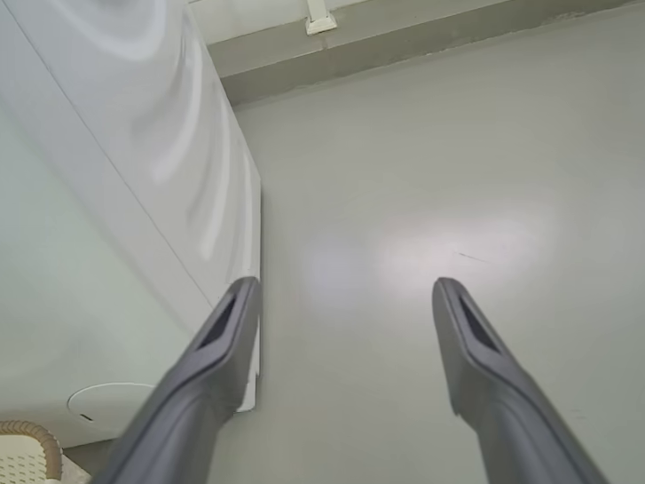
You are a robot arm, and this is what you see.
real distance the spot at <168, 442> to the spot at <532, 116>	74.5 cm
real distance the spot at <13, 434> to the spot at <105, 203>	25.1 cm
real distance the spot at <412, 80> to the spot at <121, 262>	71.3 cm
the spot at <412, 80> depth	83.5 cm
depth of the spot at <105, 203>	26.7 cm
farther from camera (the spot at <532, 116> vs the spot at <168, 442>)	The spot at <532, 116>
